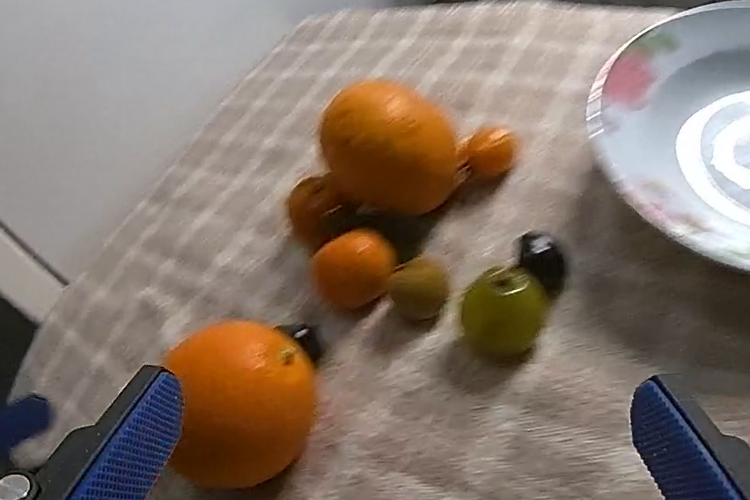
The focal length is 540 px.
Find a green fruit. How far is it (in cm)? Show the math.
Pixel: (504, 305)
Opposite edges: (481, 354), (523, 269)
Apparent span = √((523 - 481)² + (354 - 269)²) = 95 px
True span ≈ 3.5 cm
Depth = focal length · true span / apparent span = 540 · 3.5 / 95 = 19.9 cm
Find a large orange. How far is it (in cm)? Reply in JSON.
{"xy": [250, 386], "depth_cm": 17.8}
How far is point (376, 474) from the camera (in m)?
0.192
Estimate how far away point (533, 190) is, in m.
0.262
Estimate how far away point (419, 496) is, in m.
0.180
